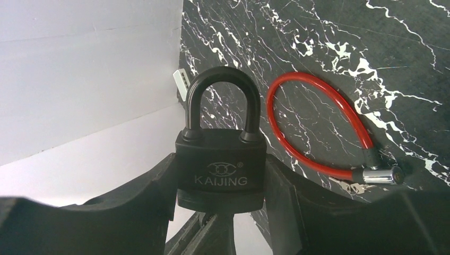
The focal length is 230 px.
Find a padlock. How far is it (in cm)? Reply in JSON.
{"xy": [221, 154], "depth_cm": 13.2}
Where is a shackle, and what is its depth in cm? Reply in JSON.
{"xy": [221, 74], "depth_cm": 11.9}
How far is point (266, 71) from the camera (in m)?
0.436
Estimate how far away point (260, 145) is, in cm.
13.4
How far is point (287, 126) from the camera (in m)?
0.444
